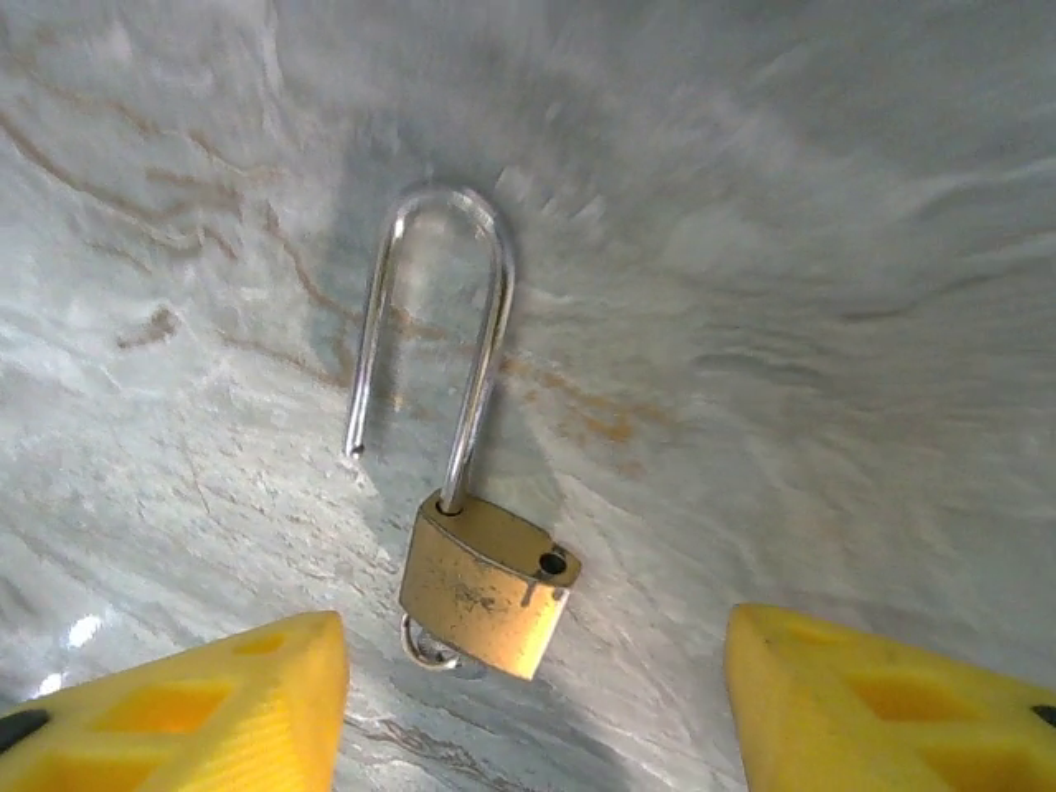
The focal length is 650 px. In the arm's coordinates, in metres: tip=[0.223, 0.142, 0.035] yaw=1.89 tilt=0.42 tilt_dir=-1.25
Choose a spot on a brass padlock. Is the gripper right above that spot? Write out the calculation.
Brass padlock: at (489, 578)
Going straight down, the gripper lands at: (591, 544)
Offset right in the picture ≈ -0.013 m
Offset up in the picture ≈ -0.002 m
Picture right, in the arm's axes = (cos(yaw), sin(yaw)) = (cos(1.89), sin(1.89)) = (-0.314, 0.949)
Picture up, in the arm's axes = (-sin(yaw), cos(yaw)) = (-0.949, -0.314)
Move = offset right × picture right + offset up × picture up = -0.013 × (-0.314, 0.949) + (-0.002) × (-0.949, -0.314) = (0.006, -0.012) m
New position = tip + move = (0.223, 0.142) + (0.006, -0.012) = (0.229, 0.130) m
Distance to move = √(0.006² + (-0.012)²) = 0.013 m
Lined up (within 0.02 m)? 0.013 < 0.02, so yes
